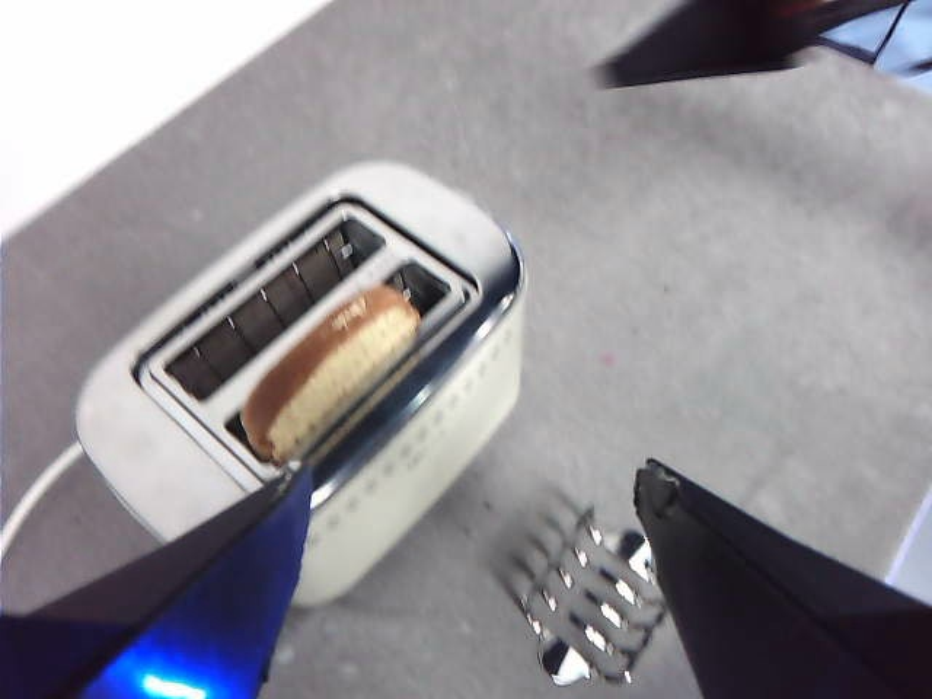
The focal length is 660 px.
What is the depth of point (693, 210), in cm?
62.7
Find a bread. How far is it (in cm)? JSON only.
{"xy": [332, 372], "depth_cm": 32.9}
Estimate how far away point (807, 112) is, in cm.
68.1
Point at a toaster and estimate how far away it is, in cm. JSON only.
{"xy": [423, 423], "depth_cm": 36.3}
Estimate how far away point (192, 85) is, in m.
0.703
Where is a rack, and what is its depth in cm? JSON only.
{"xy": [590, 612], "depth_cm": 46.1}
